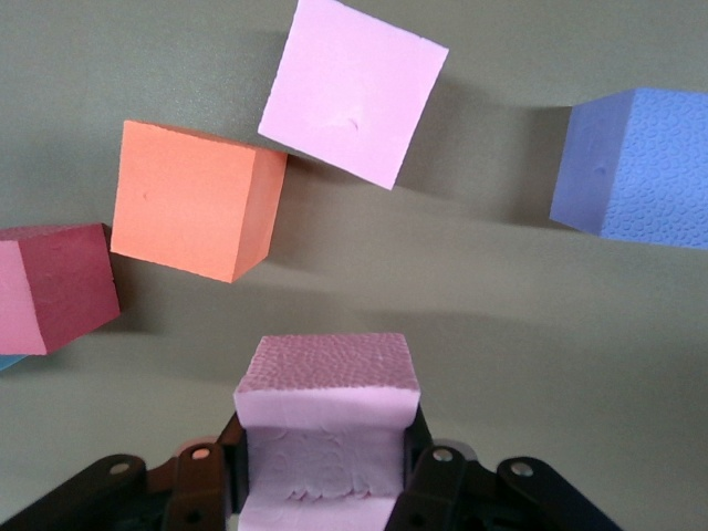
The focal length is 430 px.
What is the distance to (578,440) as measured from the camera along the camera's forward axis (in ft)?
0.892

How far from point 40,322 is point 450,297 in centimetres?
21.9

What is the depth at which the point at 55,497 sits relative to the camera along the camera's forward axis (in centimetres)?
9.6

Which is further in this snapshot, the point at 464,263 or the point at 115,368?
the point at 115,368

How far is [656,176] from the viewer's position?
0.573ft

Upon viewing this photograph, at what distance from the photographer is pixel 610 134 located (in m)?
0.183

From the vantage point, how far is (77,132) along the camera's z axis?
248 millimetres

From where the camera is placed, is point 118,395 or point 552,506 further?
point 118,395

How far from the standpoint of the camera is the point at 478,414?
0.272 m

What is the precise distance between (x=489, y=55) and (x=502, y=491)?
0.205m

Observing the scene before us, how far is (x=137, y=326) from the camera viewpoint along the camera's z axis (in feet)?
0.904

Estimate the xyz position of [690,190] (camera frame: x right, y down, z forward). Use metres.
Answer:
(0.137, -0.033, 0.175)

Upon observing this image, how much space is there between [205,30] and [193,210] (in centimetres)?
10.9

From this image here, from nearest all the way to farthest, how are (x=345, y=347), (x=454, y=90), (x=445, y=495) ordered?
(x=445, y=495)
(x=345, y=347)
(x=454, y=90)

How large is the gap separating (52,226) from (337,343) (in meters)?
0.207

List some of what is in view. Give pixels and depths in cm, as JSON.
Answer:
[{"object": "pink block", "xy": [324, 415], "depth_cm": 13.0}]

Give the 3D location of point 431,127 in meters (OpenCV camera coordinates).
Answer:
(0.040, -0.077, 0.232)

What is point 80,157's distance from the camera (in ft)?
0.825
